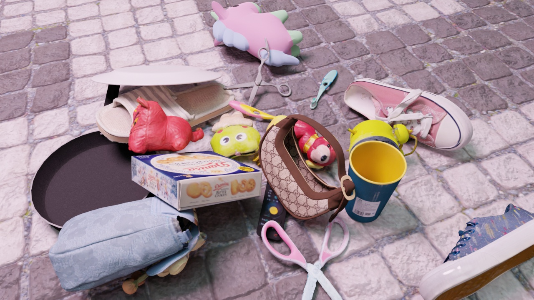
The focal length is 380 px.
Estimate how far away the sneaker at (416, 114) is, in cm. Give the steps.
Edge pixels: (350, 83), (472, 137)
Actual size parallel to the image plane ~ 24.0 cm
Apparent size = sqrt((472 - 350)**2 + (137 - 83)**2) = 133 px
Depth = focal length * actual size / apparent size = 380 * 24.0 / 133 = 68.6 cm
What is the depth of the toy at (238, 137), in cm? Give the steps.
Edge pixels: (211, 138), (260, 138)
Actual size parallel to the image plane ~ 9.1 cm
Apparent size = 260 - 211 = 49 px
Depth = focal length * actual size / apparent size = 380 * 9.1 / 49 = 70.6 cm
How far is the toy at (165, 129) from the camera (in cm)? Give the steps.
Edge pixels: (129, 134), (203, 133)
Actual size parallel to the image plane ~ 12.2 cm
Apparent size = sqrt((203 - 129)**2 + (134 - 133)**2) = 74 px
Depth = focal length * actual size / apparent size = 380 * 12.2 / 74 = 62.6 cm
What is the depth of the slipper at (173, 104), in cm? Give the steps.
Edge pixels: (96, 124), (230, 90)
Actual size parallel to the image plane ~ 25.8 cm
Apparent size = sqrt((230 - 96)**2 + (124 - 90)**2) = 138 px
Depth = focal length * actual size / apparent size = 380 * 25.8 / 138 = 71.0 cm
